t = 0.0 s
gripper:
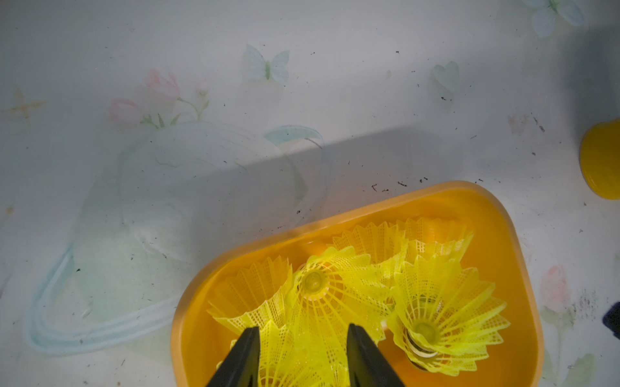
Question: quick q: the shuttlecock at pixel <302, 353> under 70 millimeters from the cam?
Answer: no

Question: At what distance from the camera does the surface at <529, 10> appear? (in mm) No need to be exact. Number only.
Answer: 262

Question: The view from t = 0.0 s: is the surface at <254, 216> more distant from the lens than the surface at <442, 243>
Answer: yes

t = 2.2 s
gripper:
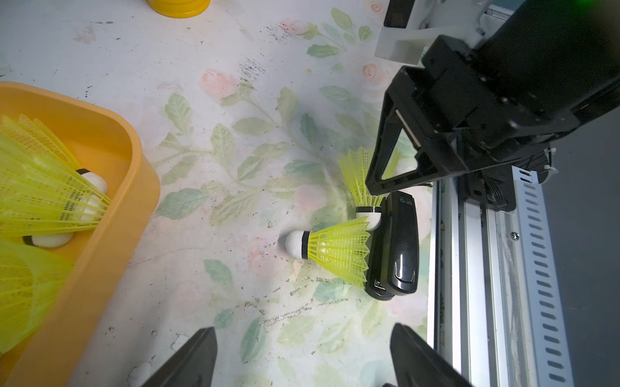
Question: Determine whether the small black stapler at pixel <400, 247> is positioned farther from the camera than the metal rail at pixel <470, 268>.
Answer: no

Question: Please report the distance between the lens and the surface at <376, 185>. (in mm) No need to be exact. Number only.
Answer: 197

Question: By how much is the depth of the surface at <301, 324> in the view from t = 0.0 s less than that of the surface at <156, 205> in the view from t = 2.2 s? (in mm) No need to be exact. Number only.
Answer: 68

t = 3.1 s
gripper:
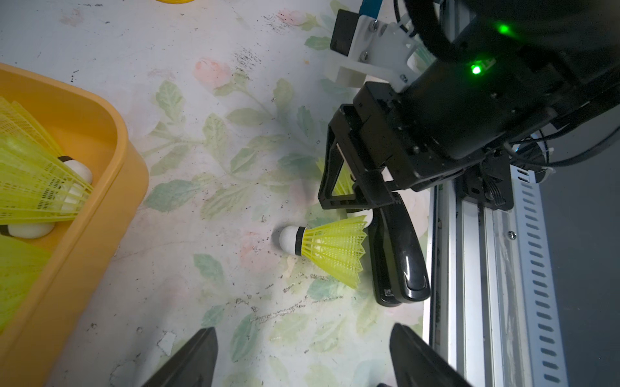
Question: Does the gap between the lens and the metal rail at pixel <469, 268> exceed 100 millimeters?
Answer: yes

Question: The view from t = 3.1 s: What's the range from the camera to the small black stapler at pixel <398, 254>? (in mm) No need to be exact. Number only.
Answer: 192

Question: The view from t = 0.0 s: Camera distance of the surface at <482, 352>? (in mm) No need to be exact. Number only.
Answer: 146

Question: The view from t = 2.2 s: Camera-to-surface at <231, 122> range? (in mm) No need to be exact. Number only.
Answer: 265

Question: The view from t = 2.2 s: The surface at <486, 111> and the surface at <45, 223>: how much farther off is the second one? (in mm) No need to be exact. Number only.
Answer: 52

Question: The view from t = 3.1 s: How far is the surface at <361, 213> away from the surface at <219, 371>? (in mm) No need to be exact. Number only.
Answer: 180

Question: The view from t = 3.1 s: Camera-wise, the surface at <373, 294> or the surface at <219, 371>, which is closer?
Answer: surface at <219, 371>

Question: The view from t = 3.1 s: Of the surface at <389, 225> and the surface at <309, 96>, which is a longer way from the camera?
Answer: surface at <309, 96>

